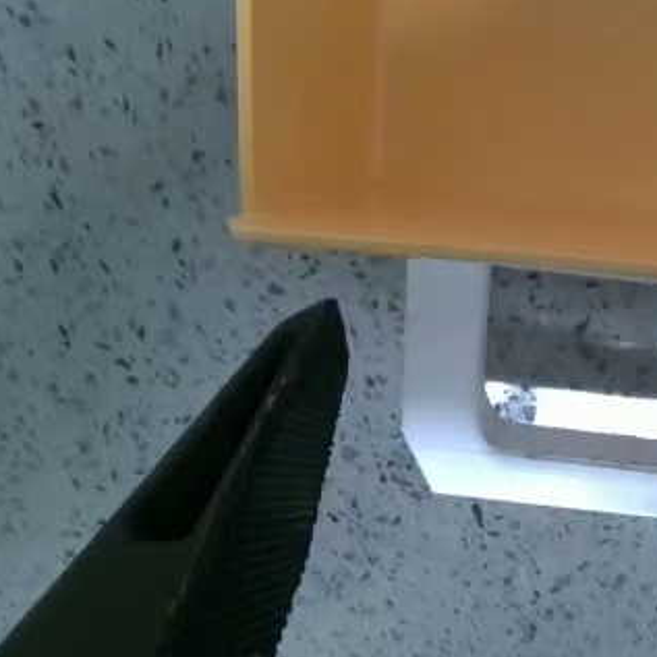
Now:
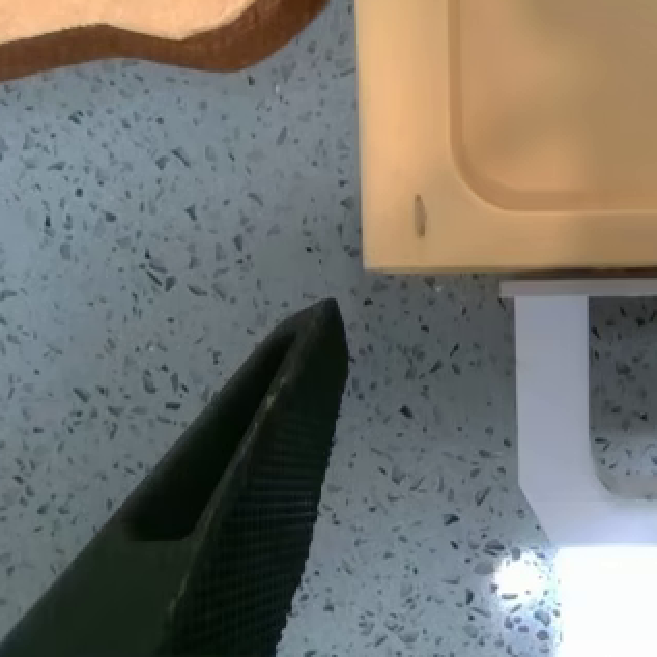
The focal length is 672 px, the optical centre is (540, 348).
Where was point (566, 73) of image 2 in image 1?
out of view
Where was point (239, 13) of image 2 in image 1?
out of view
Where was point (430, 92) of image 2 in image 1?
out of view
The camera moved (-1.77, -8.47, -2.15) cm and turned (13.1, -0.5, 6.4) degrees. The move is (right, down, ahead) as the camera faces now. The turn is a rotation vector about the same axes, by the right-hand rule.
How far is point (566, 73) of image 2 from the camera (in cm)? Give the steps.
Same point in image 1: out of view, so can't triangulate
Estimated depth ≈ 9.9 cm
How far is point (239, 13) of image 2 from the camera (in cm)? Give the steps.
Same point in image 1: out of view, so can't triangulate
Estimated depth ≈ 14.8 cm
